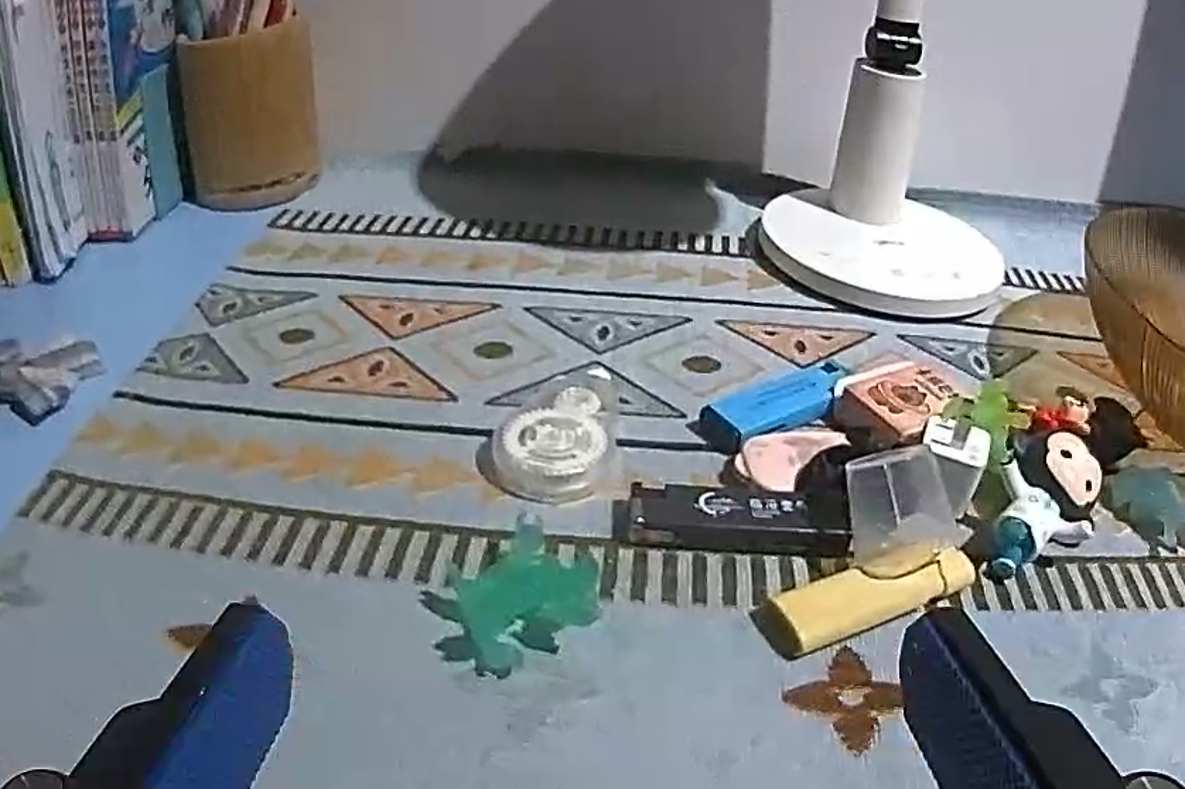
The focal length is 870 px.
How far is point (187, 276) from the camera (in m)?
0.460
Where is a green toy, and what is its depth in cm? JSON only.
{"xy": [529, 593], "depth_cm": 26.9}
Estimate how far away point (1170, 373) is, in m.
0.315
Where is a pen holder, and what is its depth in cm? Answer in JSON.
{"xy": [246, 88], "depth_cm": 50.3}
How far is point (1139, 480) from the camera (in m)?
0.321
